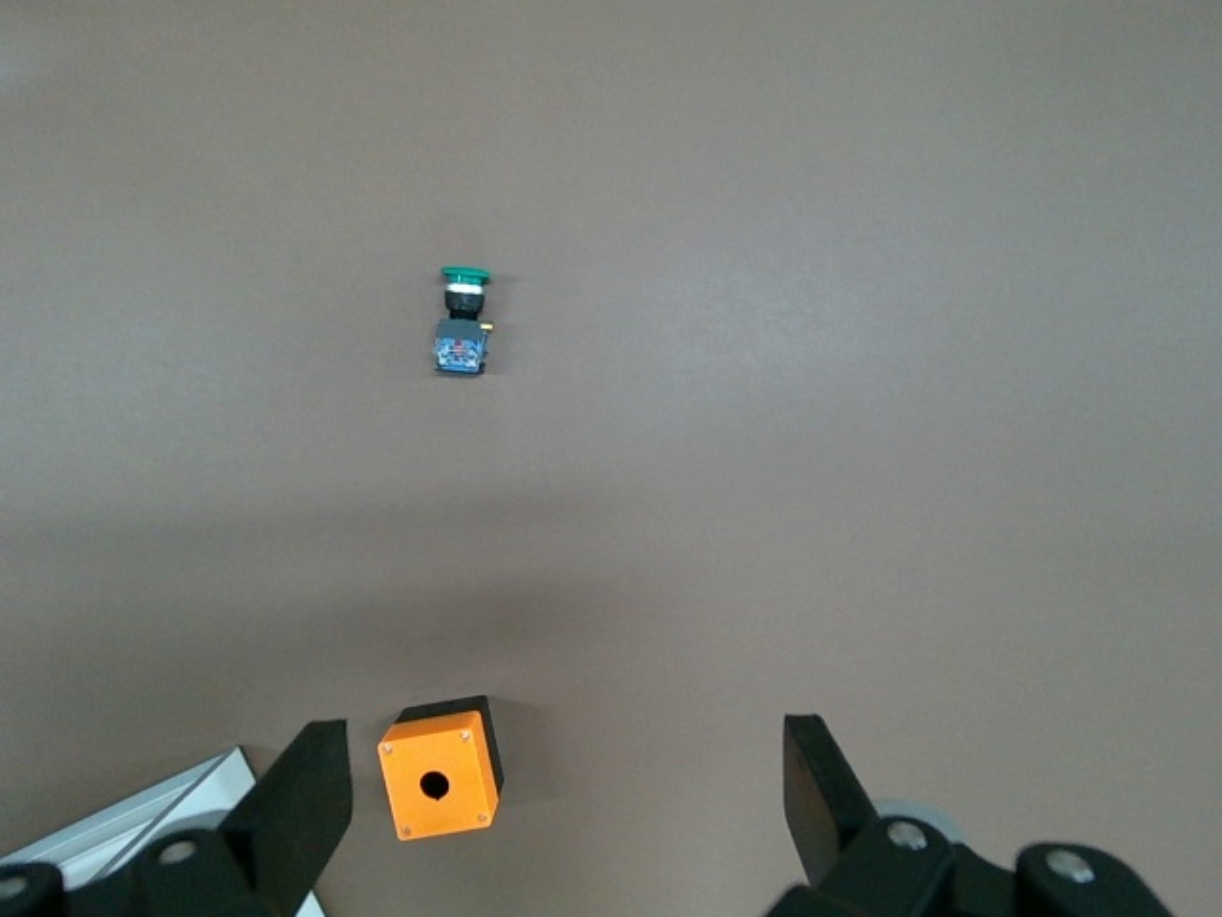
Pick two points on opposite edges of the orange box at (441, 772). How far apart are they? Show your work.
True span: about 9.8 cm
Edge pixels: (429, 704), (452, 831)
Span in the image = sqrt((452 - 429)^2 + (831 - 704)^2) = 129 px
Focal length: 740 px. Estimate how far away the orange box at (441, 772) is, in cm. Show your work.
Depth = focal length * true span / span in the image = 740 * 9.8 / 129 = 56.2 cm
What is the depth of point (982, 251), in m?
0.564
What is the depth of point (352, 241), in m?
0.573
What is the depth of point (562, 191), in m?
0.566
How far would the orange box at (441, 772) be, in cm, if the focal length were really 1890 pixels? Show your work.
Depth = focal length * true span / span in the image = 1890 * 9.8 / 129 = 143.6 cm
